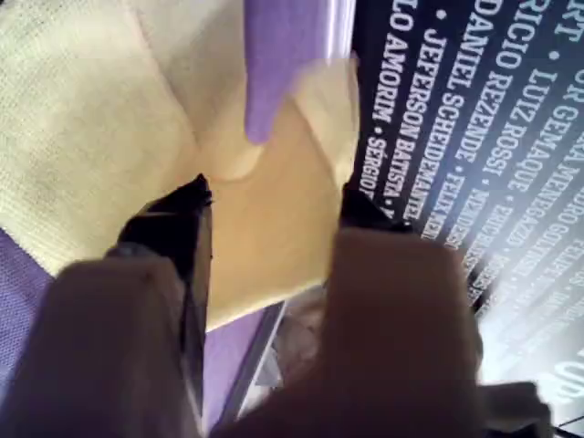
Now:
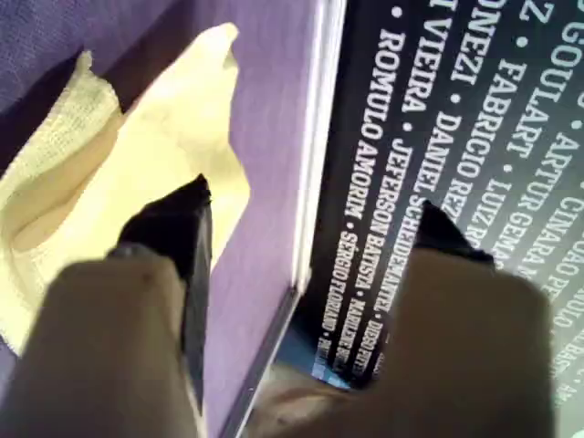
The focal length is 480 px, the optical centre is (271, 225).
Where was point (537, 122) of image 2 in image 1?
out of view
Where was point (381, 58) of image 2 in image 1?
out of view
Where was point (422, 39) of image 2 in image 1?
out of view
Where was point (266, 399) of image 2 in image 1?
[296, 308]
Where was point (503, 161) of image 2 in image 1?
[549, 47]
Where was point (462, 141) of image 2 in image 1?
[503, 27]
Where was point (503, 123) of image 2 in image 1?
[551, 2]
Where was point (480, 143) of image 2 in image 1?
[524, 28]
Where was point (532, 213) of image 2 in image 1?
[578, 105]
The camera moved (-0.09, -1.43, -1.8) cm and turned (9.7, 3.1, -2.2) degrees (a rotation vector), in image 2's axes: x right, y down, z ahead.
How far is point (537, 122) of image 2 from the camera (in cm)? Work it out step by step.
Match in image 1: out of view, so can't triangulate
Depth by eye: about 53.7 cm
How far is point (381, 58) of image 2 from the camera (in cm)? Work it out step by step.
Match in image 1: out of view, so can't triangulate
Depth by eye: about 55.6 cm
